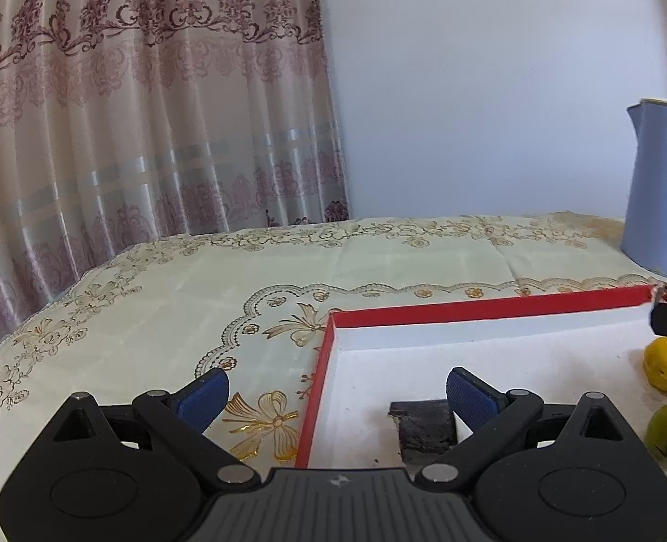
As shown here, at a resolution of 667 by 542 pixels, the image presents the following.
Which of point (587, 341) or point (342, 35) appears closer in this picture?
point (587, 341)

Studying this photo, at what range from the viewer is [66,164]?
0.591 meters

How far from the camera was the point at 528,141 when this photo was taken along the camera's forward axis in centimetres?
89.3

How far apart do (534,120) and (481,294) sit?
2.794 feet

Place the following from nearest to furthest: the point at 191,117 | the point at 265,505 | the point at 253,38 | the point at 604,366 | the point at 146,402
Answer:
the point at 265,505
the point at 146,402
the point at 604,366
the point at 191,117
the point at 253,38

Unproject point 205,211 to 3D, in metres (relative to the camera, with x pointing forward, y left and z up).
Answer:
(0.917, 0.355, 0.167)

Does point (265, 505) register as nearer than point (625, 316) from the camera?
Yes

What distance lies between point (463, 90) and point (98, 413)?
1.144 metres

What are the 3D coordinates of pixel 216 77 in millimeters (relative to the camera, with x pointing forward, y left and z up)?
(803, 317, 528)

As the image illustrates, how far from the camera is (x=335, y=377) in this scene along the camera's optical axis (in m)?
0.243

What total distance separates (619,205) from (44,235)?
156.0cm

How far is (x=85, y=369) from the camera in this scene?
27.5cm

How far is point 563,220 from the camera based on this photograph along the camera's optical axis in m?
0.493

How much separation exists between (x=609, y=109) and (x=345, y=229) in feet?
2.951

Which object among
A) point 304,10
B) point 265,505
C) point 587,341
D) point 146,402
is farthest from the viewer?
point 304,10

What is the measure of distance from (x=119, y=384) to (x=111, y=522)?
0.885ft

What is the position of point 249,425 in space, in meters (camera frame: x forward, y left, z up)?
(0.210, 0.056, -0.101)

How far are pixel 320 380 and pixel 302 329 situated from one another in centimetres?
10.1

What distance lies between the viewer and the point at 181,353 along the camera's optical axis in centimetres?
29.3

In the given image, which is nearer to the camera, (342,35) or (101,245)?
(101,245)

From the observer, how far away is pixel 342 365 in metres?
0.253

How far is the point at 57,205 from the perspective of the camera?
0.556 metres

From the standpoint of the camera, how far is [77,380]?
0.851 feet
